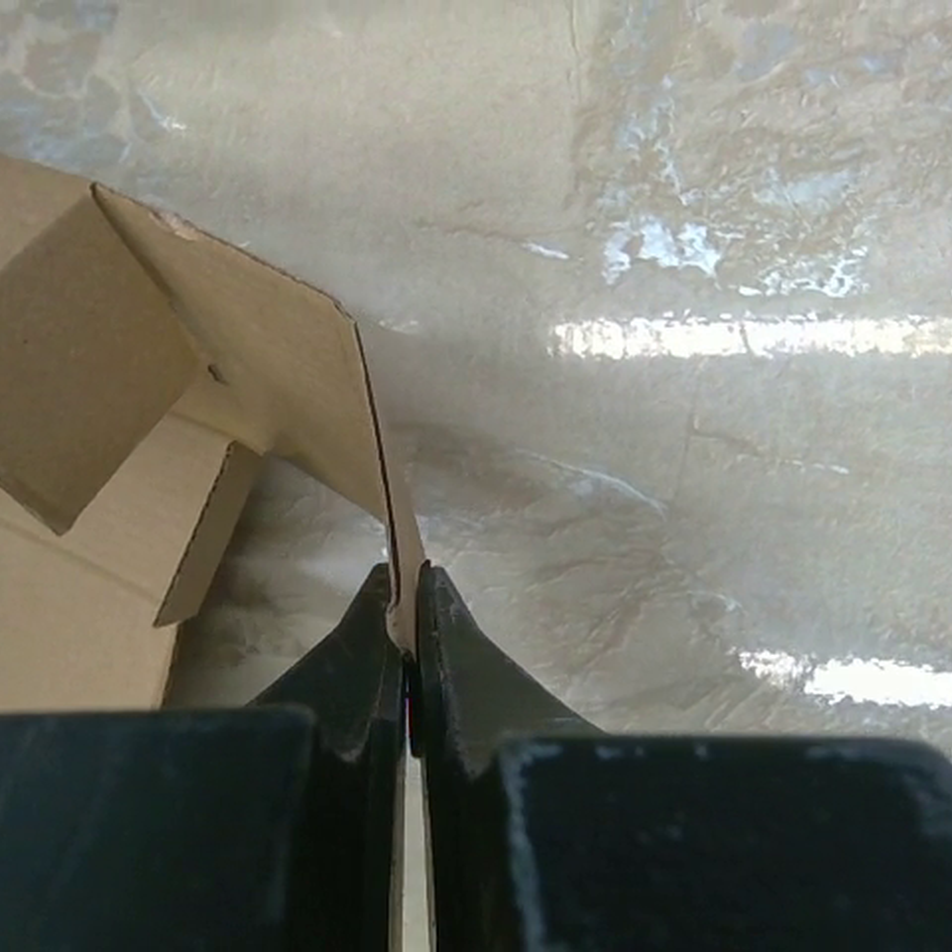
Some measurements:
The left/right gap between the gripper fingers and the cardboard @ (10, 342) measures 0.065 m left.
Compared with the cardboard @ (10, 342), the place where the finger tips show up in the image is lower.
